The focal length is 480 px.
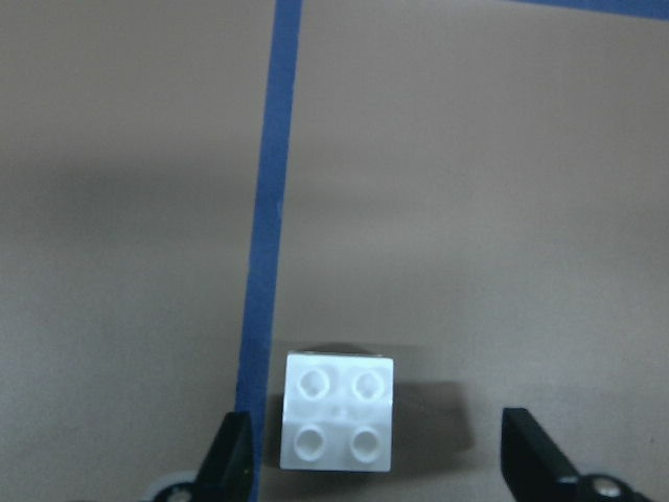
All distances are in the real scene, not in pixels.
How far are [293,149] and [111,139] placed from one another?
67 mm

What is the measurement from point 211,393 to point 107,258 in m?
0.06

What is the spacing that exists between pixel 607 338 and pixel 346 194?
0.11m

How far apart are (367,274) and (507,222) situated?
0.06 metres

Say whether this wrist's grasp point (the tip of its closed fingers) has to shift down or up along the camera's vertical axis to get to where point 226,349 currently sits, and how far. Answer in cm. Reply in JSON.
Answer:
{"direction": "up", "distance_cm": 2.4}

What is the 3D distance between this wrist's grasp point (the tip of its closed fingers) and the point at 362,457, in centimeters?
1.7

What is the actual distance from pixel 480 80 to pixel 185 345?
151mm

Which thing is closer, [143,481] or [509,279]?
[143,481]

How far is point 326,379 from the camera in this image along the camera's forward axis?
149mm

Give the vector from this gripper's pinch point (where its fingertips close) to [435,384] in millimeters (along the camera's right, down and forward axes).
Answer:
(22, -11, 12)

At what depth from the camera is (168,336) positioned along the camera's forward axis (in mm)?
169

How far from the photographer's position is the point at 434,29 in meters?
0.20

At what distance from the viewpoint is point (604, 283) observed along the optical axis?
7.20 inches

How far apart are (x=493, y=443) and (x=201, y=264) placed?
12.2 cm

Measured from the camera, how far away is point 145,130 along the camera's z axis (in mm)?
180

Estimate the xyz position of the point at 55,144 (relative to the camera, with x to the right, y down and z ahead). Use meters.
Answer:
(-0.103, -0.038, 0.176)

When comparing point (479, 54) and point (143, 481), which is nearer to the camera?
point (143, 481)

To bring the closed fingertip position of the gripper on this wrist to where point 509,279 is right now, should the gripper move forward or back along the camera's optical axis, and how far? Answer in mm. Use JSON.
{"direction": "forward", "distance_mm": 20}

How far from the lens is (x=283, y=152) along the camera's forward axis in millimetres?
182

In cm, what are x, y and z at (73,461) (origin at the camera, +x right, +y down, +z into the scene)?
(-8.8, 7.0, 16.0)

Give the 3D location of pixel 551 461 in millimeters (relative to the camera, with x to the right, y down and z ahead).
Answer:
(51, 51, 116)

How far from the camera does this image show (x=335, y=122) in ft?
0.61

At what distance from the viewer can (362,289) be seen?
0.18 metres

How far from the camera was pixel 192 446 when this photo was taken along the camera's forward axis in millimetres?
163
